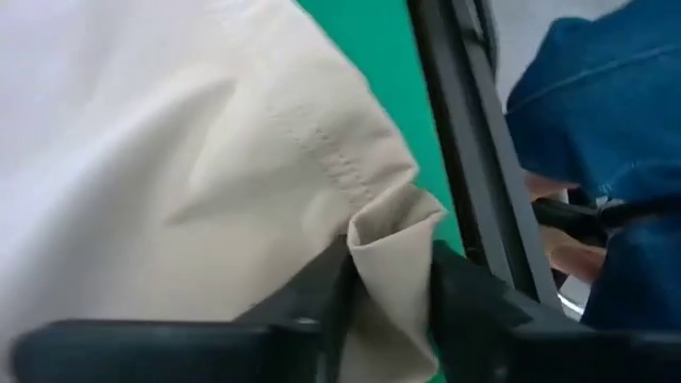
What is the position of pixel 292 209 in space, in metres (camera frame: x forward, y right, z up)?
(0.110, -0.016, -0.004)

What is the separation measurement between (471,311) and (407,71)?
8.6 cm

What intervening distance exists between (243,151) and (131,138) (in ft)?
0.127

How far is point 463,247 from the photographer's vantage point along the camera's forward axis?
0.105 m

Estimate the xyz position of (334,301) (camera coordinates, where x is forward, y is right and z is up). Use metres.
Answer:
(0.072, -0.002, -0.022)

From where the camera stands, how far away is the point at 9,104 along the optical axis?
124 mm

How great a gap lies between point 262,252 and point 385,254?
42mm

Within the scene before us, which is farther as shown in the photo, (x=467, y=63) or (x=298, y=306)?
(x=467, y=63)

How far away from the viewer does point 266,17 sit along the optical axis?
12.3cm

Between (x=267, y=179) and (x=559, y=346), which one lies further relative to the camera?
(x=267, y=179)

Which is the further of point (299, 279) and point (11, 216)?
point (11, 216)

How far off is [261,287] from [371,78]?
0.079m

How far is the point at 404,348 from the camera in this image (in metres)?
0.092

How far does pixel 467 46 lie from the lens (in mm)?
121

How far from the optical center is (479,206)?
107 millimetres

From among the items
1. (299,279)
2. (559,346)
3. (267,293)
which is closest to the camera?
(559,346)

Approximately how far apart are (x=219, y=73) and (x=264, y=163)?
1.57 inches

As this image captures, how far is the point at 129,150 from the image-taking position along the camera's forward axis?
11.3cm

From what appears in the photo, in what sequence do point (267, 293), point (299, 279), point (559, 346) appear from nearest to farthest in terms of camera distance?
point (559, 346) < point (299, 279) < point (267, 293)

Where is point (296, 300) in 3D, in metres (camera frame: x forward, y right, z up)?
(0.065, -0.009, -0.020)

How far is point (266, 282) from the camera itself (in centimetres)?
10.5

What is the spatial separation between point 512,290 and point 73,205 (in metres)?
0.129

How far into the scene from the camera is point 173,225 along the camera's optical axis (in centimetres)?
11.3
